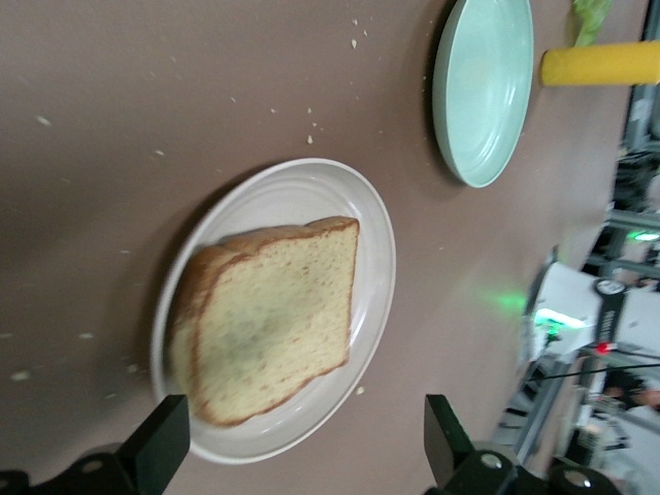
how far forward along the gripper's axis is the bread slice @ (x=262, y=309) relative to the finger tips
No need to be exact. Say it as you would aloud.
Three inches.

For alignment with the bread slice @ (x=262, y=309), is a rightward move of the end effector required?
No.

